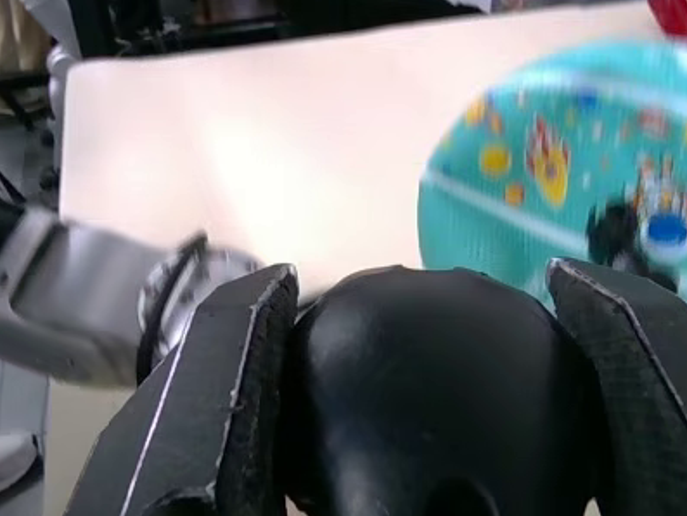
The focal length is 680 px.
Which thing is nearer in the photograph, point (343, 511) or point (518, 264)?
point (343, 511)

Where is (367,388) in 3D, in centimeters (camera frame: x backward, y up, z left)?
(-7.3, -1.4, -0.3)

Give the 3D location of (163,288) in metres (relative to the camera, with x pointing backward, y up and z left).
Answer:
(-0.246, -0.011, 0.065)

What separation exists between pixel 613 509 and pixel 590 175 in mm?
204

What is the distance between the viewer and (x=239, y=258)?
265 mm

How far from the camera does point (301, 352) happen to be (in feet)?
0.267

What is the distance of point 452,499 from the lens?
0.066 metres

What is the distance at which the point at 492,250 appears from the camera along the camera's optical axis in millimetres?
279

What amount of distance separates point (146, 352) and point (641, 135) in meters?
0.197

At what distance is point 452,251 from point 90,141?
0.367 metres

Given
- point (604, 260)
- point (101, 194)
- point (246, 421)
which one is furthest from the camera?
point (101, 194)

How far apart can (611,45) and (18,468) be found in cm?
109.5

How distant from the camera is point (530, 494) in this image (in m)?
0.067

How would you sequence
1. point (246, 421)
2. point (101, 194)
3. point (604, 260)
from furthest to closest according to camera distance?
1. point (101, 194)
2. point (604, 260)
3. point (246, 421)

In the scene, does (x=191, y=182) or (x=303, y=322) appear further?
(x=191, y=182)

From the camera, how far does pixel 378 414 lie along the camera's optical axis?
7.1cm

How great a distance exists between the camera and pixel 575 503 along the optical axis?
0.070 meters

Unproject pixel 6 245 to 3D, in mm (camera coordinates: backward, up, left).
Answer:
(-257, 5, 127)

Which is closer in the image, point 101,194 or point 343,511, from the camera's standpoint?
point 343,511

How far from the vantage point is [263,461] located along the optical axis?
0.072 metres

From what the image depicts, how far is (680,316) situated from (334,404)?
0.038 metres

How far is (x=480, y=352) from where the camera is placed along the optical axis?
0.074 m

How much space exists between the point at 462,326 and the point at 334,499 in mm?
23
